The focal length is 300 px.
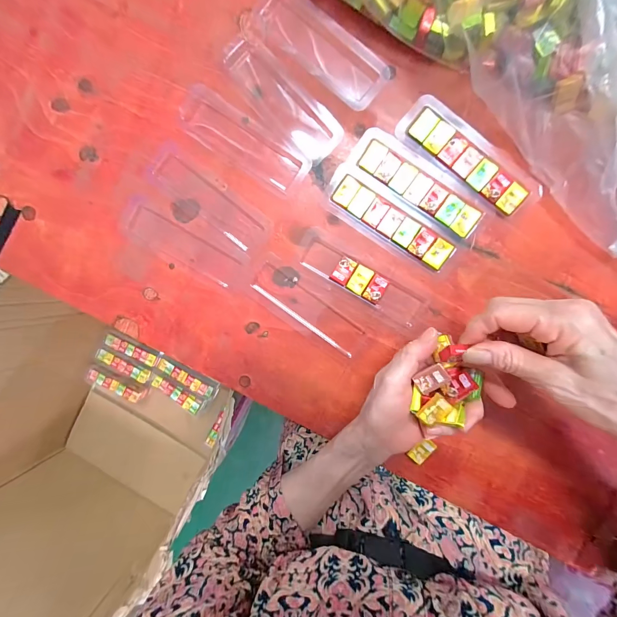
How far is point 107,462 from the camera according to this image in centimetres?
77.5

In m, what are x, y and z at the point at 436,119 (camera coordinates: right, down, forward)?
(0.115, -0.169, 0.271)

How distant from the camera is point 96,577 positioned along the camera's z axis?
0.572m

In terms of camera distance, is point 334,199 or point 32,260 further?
point 32,260

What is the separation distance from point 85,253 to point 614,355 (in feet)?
1.461

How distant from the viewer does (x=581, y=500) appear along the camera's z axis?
0.951ft

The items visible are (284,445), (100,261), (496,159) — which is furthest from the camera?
(284,445)

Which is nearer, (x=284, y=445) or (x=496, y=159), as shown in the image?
(x=496, y=159)

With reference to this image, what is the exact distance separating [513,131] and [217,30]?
0.966ft

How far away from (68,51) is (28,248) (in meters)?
0.208

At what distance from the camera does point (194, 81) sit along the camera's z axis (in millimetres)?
299

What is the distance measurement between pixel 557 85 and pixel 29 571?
3.256 ft

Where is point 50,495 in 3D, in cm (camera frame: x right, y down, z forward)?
(-53.2, 38.6, 62.5)

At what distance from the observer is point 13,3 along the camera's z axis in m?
0.319

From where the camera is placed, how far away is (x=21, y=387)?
0.559 meters

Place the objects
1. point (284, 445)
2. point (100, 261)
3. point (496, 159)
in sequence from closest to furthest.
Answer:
point (496, 159) → point (100, 261) → point (284, 445)

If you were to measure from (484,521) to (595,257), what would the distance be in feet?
0.875

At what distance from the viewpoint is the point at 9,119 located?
0.324m

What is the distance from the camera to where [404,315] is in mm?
293

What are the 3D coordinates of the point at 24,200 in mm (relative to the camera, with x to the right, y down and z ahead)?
(-307, -116, 328)

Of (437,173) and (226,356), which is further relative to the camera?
(226,356)

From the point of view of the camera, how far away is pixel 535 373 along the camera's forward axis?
0.192m

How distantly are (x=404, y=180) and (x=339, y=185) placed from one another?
59 mm
